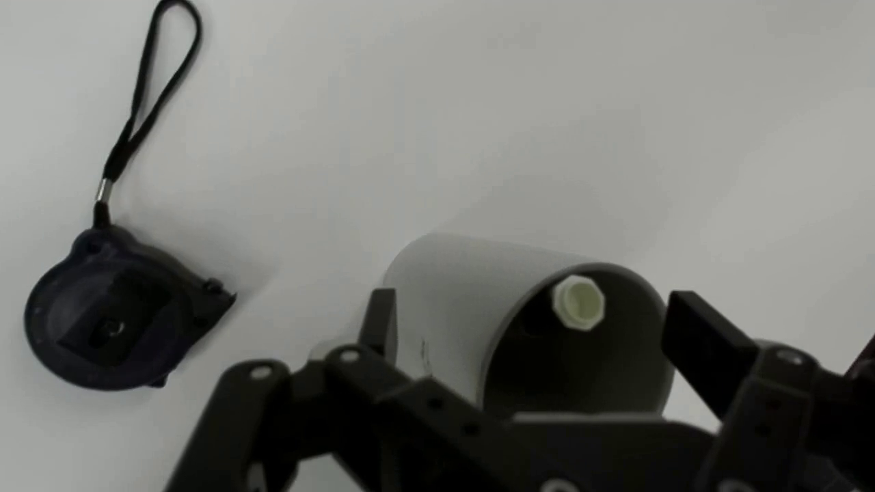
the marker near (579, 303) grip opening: 16 millimetres.
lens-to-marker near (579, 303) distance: 152 millimetres.
